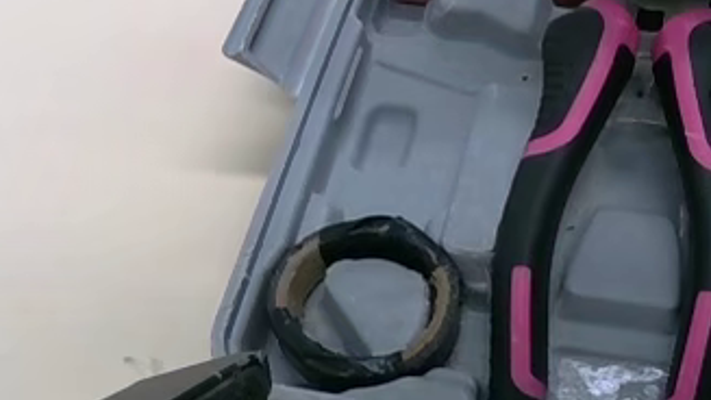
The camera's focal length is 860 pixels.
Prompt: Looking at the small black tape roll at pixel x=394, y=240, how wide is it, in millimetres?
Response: Probably around 44 millimetres.

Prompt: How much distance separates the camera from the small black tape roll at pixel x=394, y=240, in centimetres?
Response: Estimated at 20.3 centimetres.

